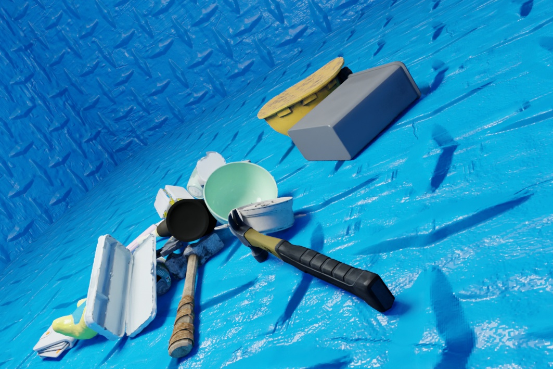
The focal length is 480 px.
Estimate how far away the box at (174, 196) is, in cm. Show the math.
Opposite edges: (155, 208), (184, 188)
Actual size across the view: about 10.8 cm
Apparent size = sqrt((184 - 155)^2 + (208 - 188)^2) = 35 px
Distance = focal length * actual size / apparent size = 480 * 10.8 / 35 = 148.1 cm
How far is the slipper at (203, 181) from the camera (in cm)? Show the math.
Opposite edges: (201, 186), (249, 159)
Actual size across the view: about 14.3 cm
Apparent size = sqrt((249 - 201)^2 + (186 - 159)^2) = 55 px
Distance = focal length * actual size / apparent size = 480 * 14.3 / 55 = 124.8 cm
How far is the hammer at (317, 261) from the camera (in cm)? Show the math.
Opposite edges: (229, 227), (393, 303)
Actual size across the view: about 25.1 cm
Apparent size = sqrt((393 - 229)^2 + (303 - 227)^2) = 181 px
Distance = focal length * actual size / apparent size = 480 * 25.1 / 181 = 66.6 cm
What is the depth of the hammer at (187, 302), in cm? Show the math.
Opposite edges: (211, 234), (173, 358)
Actual size across the view: about 23.0 cm
Apparent size = sqrt((211 - 173)^2 + (358 - 234)^2) = 130 px
Distance = focal length * actual size / apparent size = 480 * 23.0 / 130 = 84.9 cm
